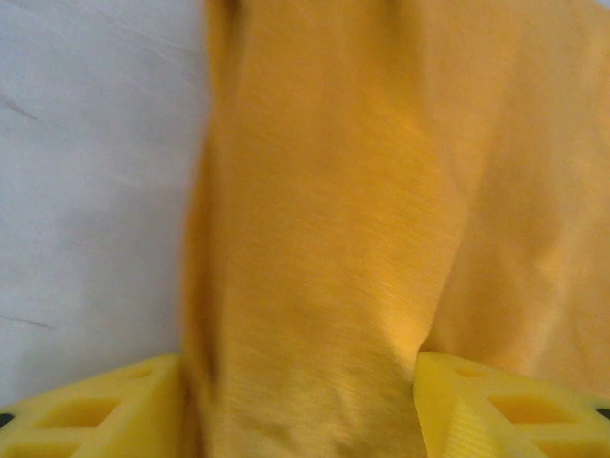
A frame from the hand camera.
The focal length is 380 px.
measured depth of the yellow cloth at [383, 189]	100 millimetres.
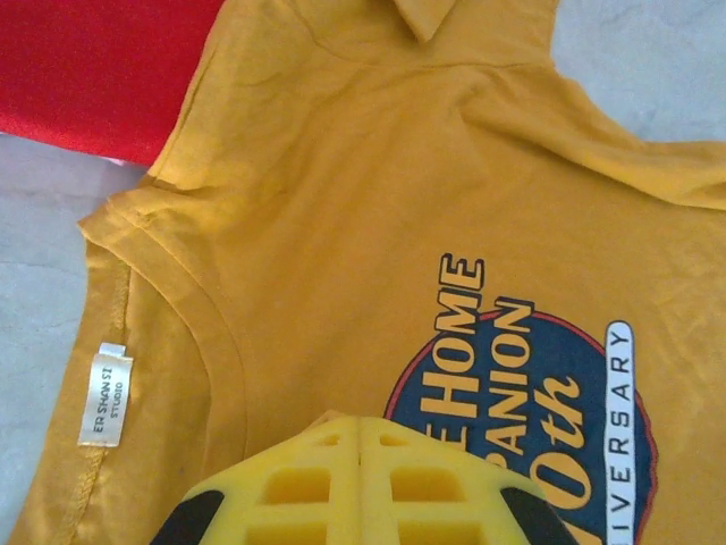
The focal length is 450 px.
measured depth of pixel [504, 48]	272 millimetres.
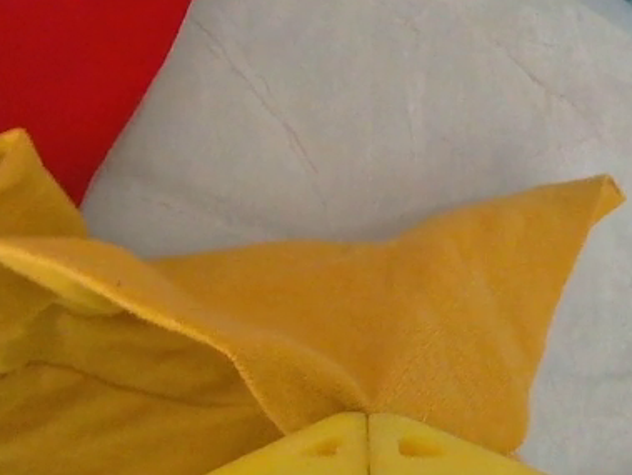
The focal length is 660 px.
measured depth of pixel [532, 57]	256 millimetres.
